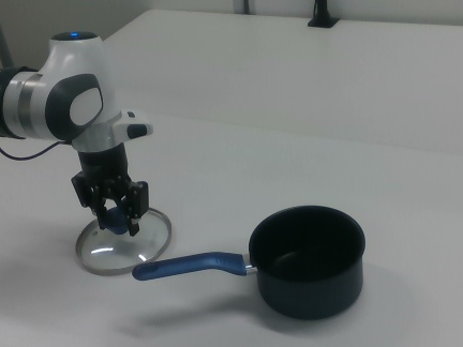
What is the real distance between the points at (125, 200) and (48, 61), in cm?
27.8
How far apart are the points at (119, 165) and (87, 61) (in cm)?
18.7
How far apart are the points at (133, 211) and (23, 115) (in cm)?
27.1
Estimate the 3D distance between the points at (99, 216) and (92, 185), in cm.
6.4
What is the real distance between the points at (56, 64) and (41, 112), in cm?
7.8
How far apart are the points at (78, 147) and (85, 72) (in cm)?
13.3
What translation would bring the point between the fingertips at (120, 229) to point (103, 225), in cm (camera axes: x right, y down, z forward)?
-3.1, -0.7, 0.4
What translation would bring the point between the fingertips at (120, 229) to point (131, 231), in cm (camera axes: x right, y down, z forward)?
2.3, 0.1, -2.8
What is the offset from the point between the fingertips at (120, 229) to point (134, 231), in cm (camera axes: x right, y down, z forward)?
2.8, 0.1, -2.6
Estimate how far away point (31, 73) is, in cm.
92.2
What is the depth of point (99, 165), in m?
1.028
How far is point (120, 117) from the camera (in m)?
1.020
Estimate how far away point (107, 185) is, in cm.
107.4
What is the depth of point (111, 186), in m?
1.067
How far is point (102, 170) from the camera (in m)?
1.033
